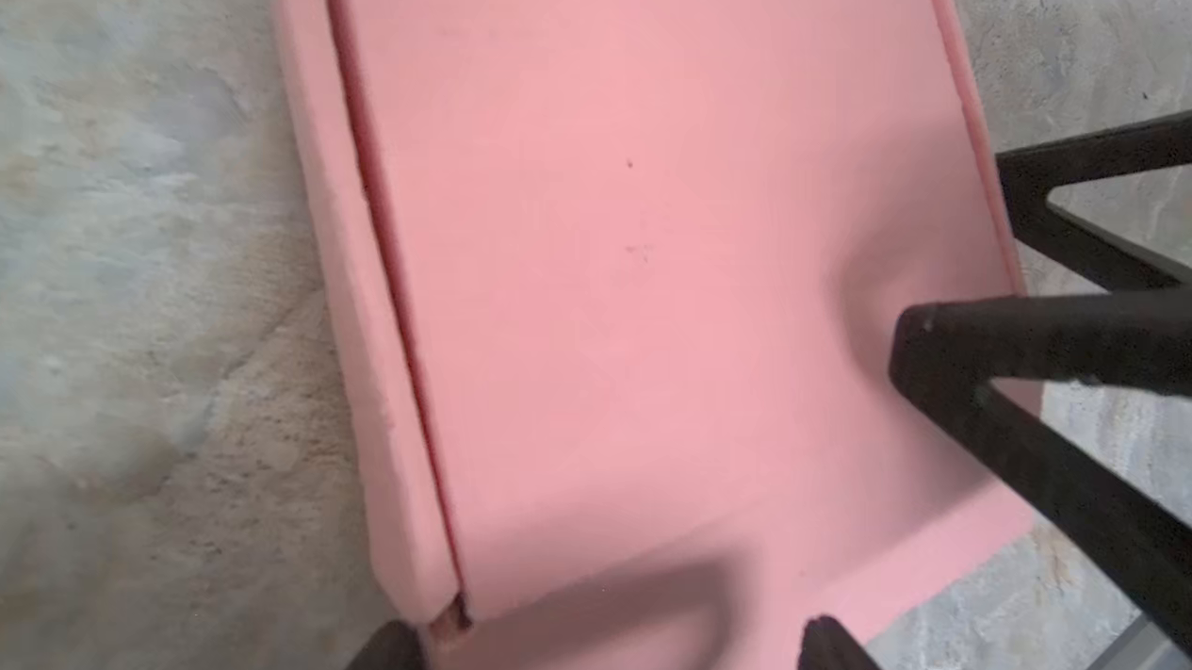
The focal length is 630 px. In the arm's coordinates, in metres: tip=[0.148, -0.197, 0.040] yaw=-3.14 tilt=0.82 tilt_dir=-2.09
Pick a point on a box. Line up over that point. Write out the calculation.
Box: pixel (617, 197)
Going straight down, the gripper lands at: (602, 655)
Error right in the picture ≈ 0.000 m
Error up in the picture ≈ 0.065 m
Picture right, in the arm's axes = (cos(yaw), sin(yaw)) = (cos(-3.14), sin(-3.14)) = (-1.000, -0.002)
Picture up, in the arm's axes = (-sin(yaw), cos(yaw)) = (0.002, -1.000)
Move = error right × picture right + error up × picture up = 0.000 × (-1.000, -0.002) + 0.065 × (0.002, -1.000) = (0.000, -0.065) m
Goal = tip + move = (0.148, -0.197) + (0.000, -0.065) = (0.148, -0.262) m
Length of the move = √(0.000² + (-0.065)²) = 0.065 m
Already lined up (within 0.02 m)? 0.065 ≥ 0.02, so no
